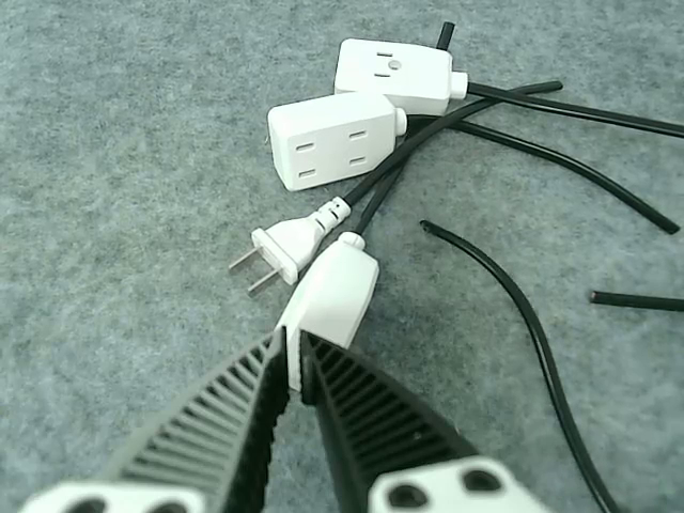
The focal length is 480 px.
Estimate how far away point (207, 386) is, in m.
0.105
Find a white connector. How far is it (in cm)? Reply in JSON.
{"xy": [289, 245], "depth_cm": 17.6}
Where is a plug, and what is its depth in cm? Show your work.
Position in the image: (414, 75)
Opposite edges: (337, 68), (466, 87)
Apparent size = sqrt((466 - 337)^2 + (87 - 68)^2) = 130 px
Actual size ≈ 5.3 cm
Distance from the camera = focal length * actual size / apparent size = 480 * 5.3 / 130 = 19.6 cm
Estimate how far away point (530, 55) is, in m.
0.222
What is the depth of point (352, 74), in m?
0.196
